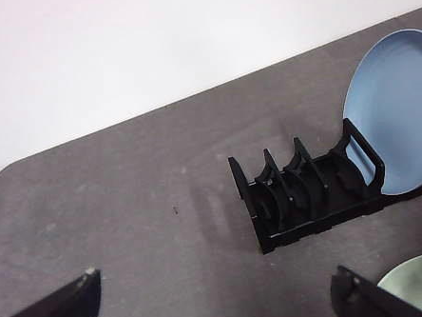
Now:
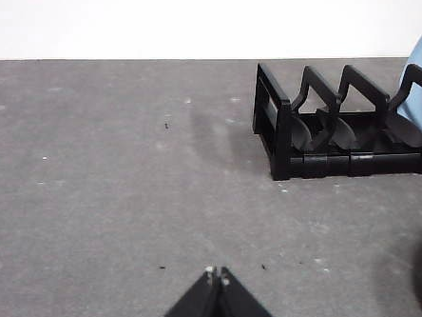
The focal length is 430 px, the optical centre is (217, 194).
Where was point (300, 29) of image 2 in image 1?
[256, 45]
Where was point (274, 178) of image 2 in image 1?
[263, 252]
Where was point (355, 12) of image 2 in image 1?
[301, 15]
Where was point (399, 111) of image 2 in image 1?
[347, 152]
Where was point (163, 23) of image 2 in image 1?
[139, 84]
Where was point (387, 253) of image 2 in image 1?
hidden
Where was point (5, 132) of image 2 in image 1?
[67, 257]
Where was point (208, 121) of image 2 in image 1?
[205, 194]
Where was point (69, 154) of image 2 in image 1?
[119, 268]
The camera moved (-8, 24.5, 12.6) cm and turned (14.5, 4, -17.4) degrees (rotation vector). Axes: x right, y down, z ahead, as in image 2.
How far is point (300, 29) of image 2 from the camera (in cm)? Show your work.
Match in image 1: (256, 45)
Lens distortion: small
Without the rotation = (256, 45) rotated by (-14.5, -4, 17.4) degrees = (249, 171)
Shift in y = 171 - 29 = 142 px
Pixels from centre = 171 - 194 = -23 px
Depth = (focal length · move down - pixels from centre · move ahead) / shift = (430 · 24.5 - (-23) · 12.6) / 142 = (10535 - (-289.8)) / 142 = 10824.8 / 142 = 76.2 cm
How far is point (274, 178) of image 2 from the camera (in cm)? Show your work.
Match in image 1: (263, 252)
Lens distortion: small
Without the rotation = (263, 252) rotated by (-14.5, -4, 17.4) degrees = (197, 375)
Shift in y = 375 - 178 = 197 px
Pixels from centre = 375 - 194 = 181 px
Depth = (focal length · move down - pixels from centre · move ahead) / shift = (430 · 24.5 - 181 · 12.6) / 197 = (10535 - 2280.6) / 197 = 8254.4 / 197 = 41.9 cm
